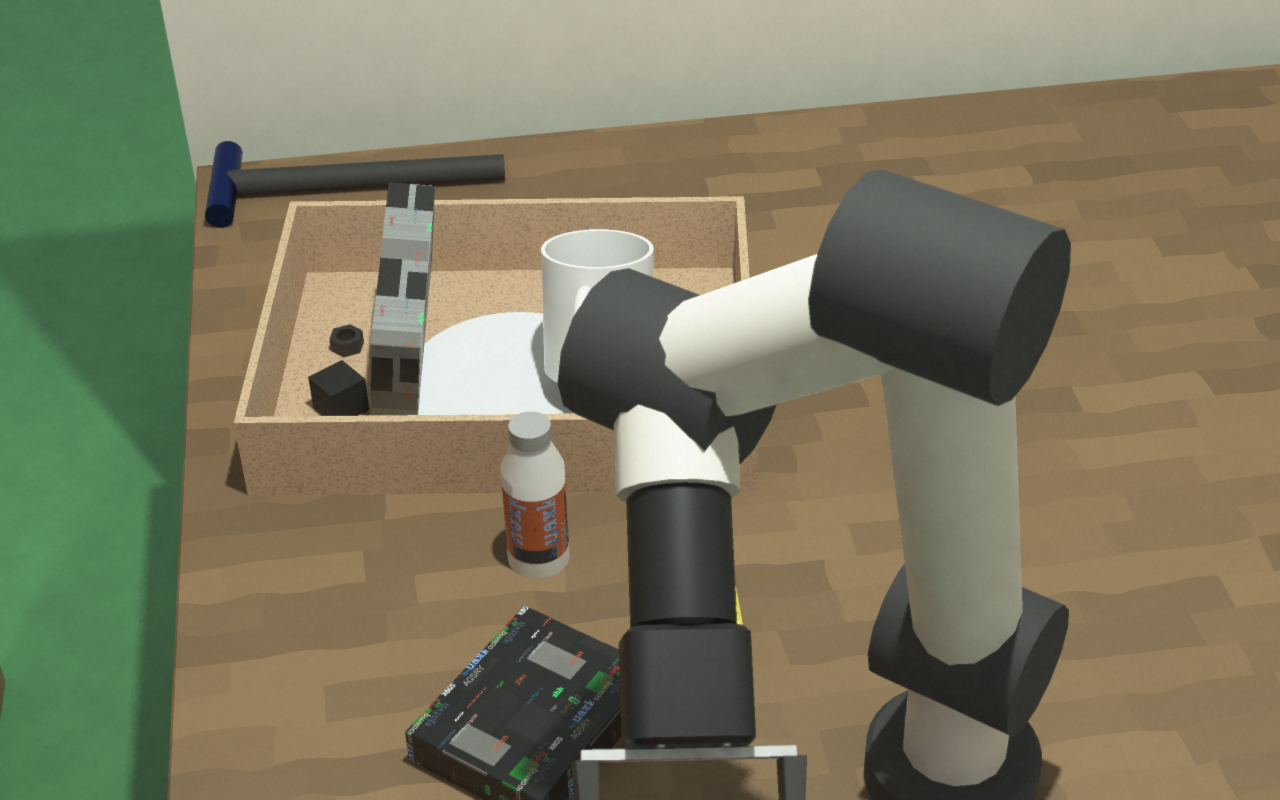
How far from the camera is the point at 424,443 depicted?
148.2 cm

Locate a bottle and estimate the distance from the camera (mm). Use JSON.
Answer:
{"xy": [534, 498], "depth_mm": 1390}

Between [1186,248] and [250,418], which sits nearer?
[250,418]

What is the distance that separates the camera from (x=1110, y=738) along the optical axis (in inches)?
51.76

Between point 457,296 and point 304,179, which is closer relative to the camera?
point 457,296

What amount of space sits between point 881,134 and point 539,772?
87.6 cm

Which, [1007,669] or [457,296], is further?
[457,296]

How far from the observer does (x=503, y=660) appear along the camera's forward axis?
1338 mm

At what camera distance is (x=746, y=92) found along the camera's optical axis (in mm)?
1983

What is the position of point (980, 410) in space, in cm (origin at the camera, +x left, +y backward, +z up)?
(-16.8, -95.3, -0.5)

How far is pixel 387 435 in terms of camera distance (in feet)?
4.84

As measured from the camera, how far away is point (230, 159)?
6.057 feet

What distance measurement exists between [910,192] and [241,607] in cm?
71.2

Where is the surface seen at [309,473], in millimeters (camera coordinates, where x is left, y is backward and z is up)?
(257, -1502, -57)

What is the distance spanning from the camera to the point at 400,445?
1483 millimetres

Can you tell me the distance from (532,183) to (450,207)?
173 mm

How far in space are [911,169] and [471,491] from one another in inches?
23.65

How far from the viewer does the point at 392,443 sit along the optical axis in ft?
4.86

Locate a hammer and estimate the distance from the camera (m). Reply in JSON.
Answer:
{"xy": [333, 177], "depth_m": 1.829}
